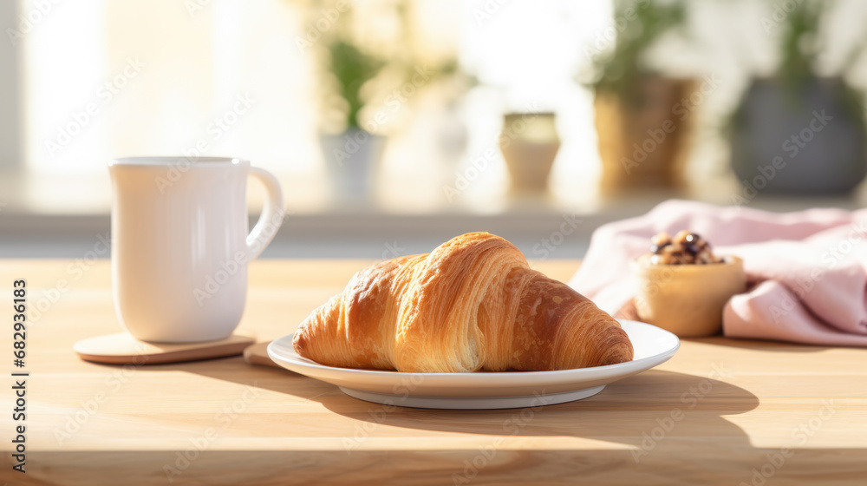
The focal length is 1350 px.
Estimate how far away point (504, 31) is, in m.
1.988
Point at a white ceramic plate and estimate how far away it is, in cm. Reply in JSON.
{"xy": [483, 382], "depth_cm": 62.5}
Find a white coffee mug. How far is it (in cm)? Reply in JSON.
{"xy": [185, 244], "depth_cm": 76.5}
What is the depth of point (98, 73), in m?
2.045
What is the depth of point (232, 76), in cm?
200.8
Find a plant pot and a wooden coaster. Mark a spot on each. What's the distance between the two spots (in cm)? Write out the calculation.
Plant pot: pixel (644, 134), depth ≈ 186.6 cm
Wooden coaster: pixel (154, 351), depth ≈ 75.8 cm
Offset across the image ≈ 49.7 cm
Depth offset = 186.6 − 75.8 = 110.8 cm
Straight-line distance = √(offset across the image² + depth offset²) = √(49.7² + 110.8²) = 121.4 cm
